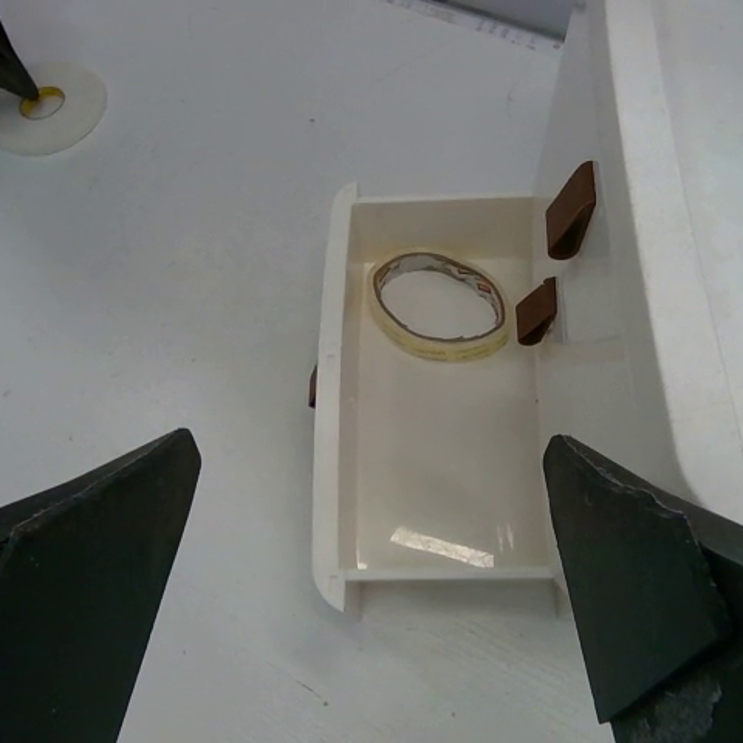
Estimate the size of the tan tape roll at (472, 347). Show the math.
True size ≈ 9.5 cm
Endpoints: (372, 305), (505, 305)
Apparent size = 505 − 372 = 133 px
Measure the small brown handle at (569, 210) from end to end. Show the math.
True size ≈ 3.8 cm
Endpoints: (554, 257), (586, 162)
Apparent size = √((586 − 554)² + (257 − 162)²) = 100 px
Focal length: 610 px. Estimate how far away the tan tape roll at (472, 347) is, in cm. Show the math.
Depth = focal length × true size ÷ apparent size = 610 × 9.5 ÷ 133 = 43.6 cm
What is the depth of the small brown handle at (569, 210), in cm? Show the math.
Depth = focal length × true size ÷ apparent size = 610 × 3.8 ÷ 100 = 23.2 cm
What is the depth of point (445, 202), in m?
0.398
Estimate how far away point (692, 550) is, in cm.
7.9
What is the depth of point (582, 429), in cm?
25.5
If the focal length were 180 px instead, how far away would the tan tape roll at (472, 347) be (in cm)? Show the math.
Depth = focal length × true size ÷ apparent size = 180 × 9.5 ÷ 133 = 12.9 cm
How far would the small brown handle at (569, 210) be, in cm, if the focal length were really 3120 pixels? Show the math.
Depth = focal length × true size ÷ apparent size = 3120 × 3.8 ÷ 100 = 118.6 cm
